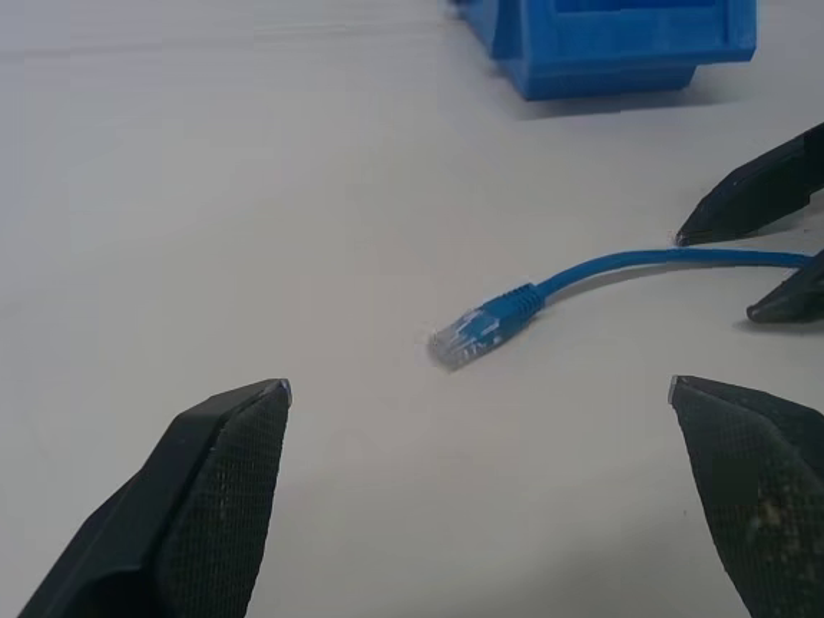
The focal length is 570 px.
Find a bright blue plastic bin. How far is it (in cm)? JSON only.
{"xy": [559, 49], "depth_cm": 24.7}
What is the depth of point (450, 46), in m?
0.31
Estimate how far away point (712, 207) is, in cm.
21.6
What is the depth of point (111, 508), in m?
0.06
